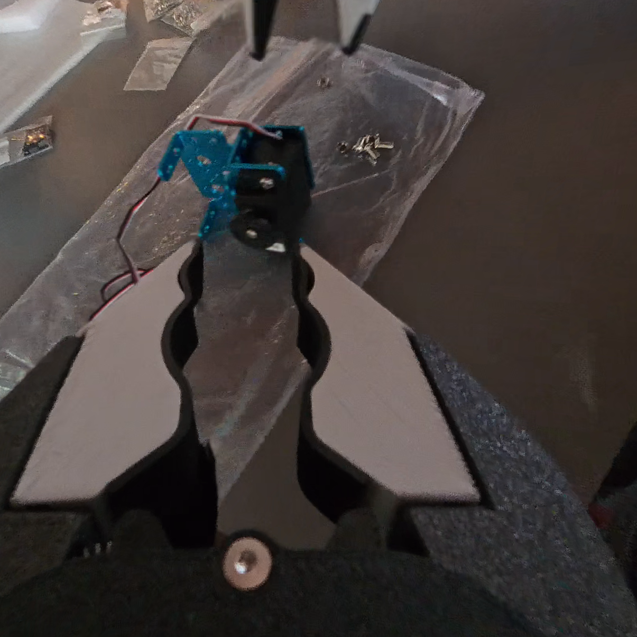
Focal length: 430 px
What's the camera depth reading for the surface at (194, 172) in cm? Roughly is fine. Say it as you would aloud. twenty centimetres
In this picture, how far from the camera is the surface at (538, 382) in cm? Roughly is fine. Say it as you would aloud. eighteen centimetres
Could you estimate how far the surface at (81, 228) is from the camera in cm? Roughly is fine. Say it as you would aloud. twenty-five centimetres
What's the straight distance from the surface at (194, 172) over to the surface at (269, 213) in cm? Roughly is fine. Say it as you would aloud. six centimetres
Estimate the true distance between the surface at (81, 228) and the surface at (526, 411). I need it in cm. Roughly is fine. Say it as you would aloud. twenty-five centimetres
The surface at (205, 516) — depth in cm? Roughly is fine. Say it as you would aloud. eighteen centimetres
The surface at (269, 213) is how far from the camera in cm? Roughly is fine. Say it as you would aloud. eighteen centimetres
